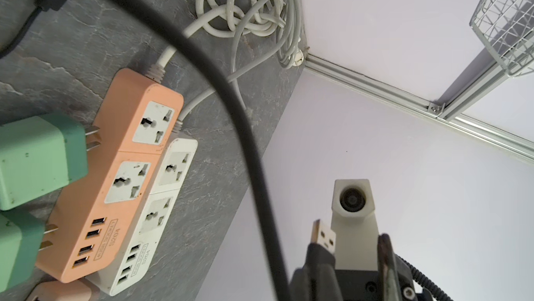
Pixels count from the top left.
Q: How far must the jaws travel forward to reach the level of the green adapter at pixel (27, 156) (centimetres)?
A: approximately 6.6 centimetres
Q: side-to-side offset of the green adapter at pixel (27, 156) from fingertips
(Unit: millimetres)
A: left 159 millimetres
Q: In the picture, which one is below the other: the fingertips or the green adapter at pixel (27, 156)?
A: the fingertips
